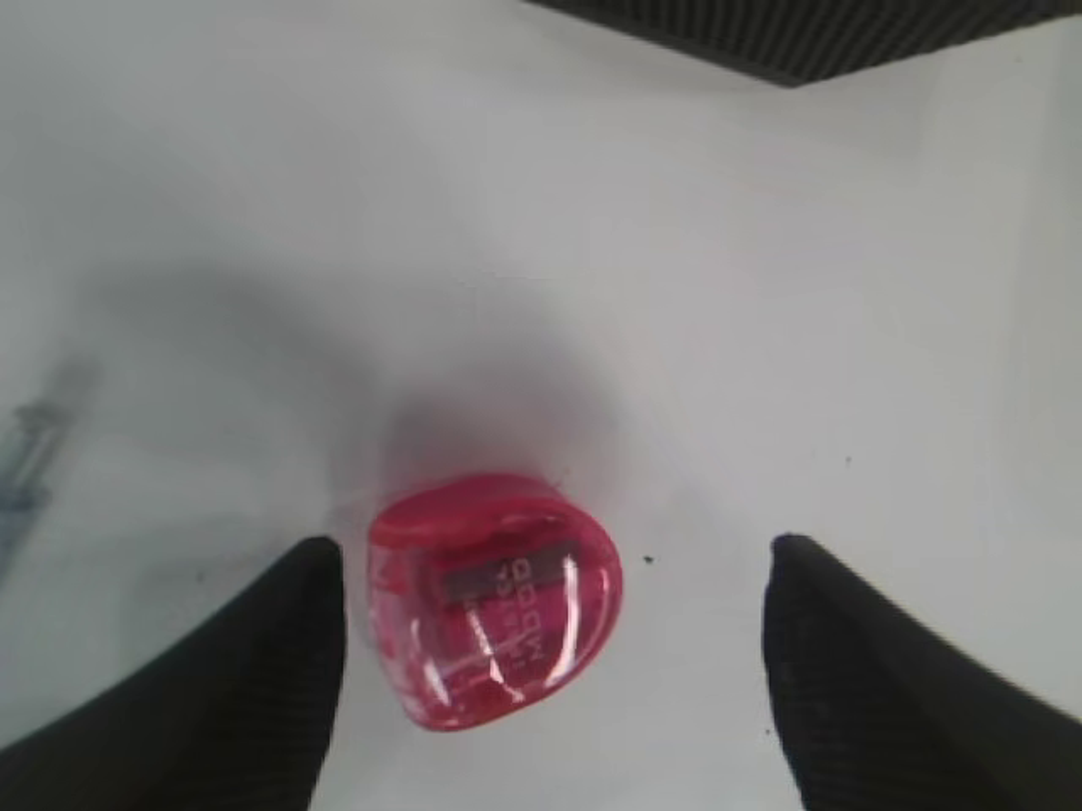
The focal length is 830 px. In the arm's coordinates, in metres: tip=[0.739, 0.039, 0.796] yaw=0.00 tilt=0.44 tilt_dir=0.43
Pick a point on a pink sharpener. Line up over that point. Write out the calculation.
Pink sharpener: at (494, 598)
Where the gripper would land: (524, 563)
Offset right in the image ≈ -0.005 m
Offset up in the image ≈ -0.006 m
Image right, in the arm's axes = (cos(yaw), sin(yaw)) = (cos(0.00), sin(0.00)) = (1.000, 0.000)
Image up, in the arm's axes = (-sin(yaw), cos(yaw)) = (0.000, 1.000)
Move = offset right × image right + offset up × image up = -0.005 × (1.000, 0.000) + (-0.006) × (0.000, 1.000) = (-0.005, -0.006) m
New position = tip + move = (0.739, 0.039) + (-0.005, -0.006) = (0.734, 0.033) m
Distance to move = √((-0.005)² + (-0.006)²) = 0.008 m
Lined up already (within 0.02 m)? 0.008 < 0.02, so yes
